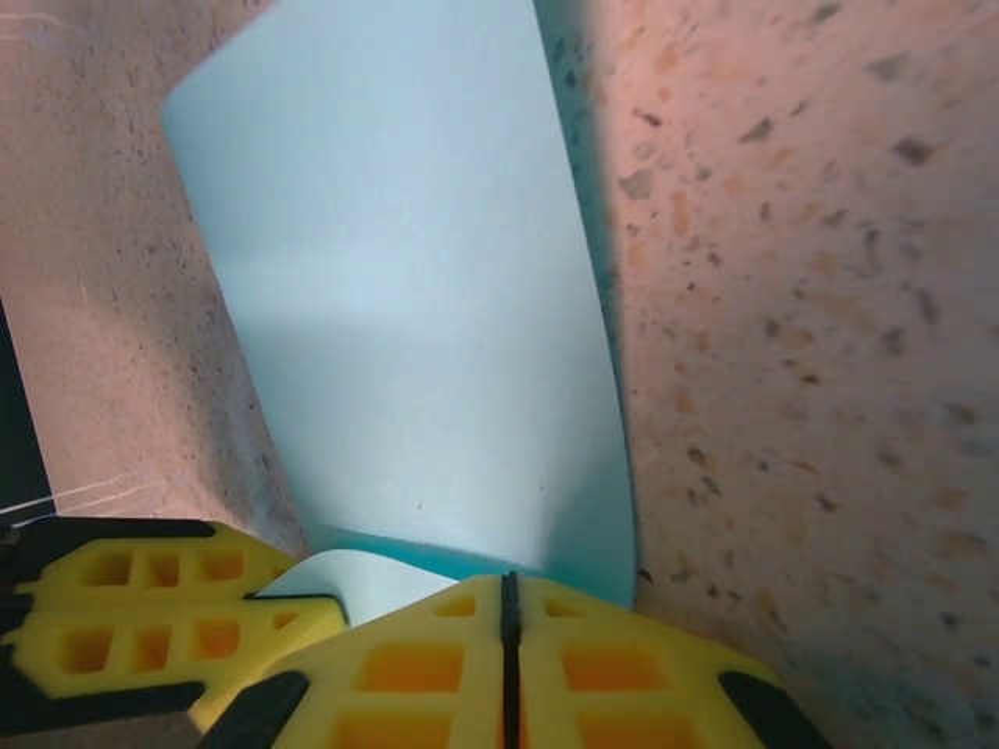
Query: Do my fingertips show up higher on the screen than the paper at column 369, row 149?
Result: no
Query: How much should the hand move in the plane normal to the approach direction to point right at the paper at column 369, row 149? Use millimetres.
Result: left by 23 millimetres / up by 62 millimetres
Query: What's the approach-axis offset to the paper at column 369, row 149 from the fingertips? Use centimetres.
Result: about 3.8 centimetres
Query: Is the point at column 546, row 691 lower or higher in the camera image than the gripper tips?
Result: lower
